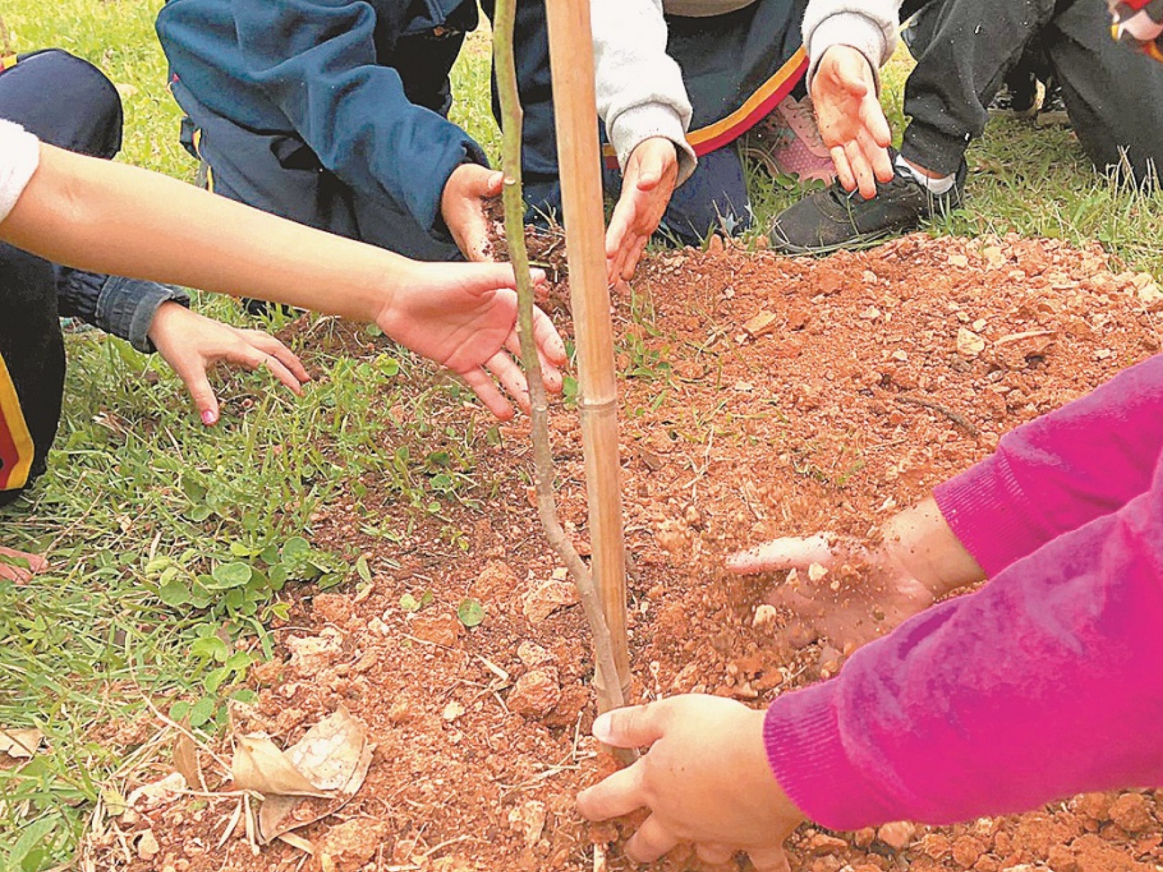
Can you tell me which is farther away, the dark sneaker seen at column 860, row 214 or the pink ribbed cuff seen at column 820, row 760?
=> the dark sneaker
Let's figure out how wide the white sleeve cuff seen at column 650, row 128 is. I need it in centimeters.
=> 7.0 cm
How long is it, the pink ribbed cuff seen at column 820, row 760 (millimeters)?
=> 73 mm
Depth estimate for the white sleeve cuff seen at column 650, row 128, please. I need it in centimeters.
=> 135.1 cm
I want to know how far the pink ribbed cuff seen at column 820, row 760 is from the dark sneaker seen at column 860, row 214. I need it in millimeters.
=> 762 mm
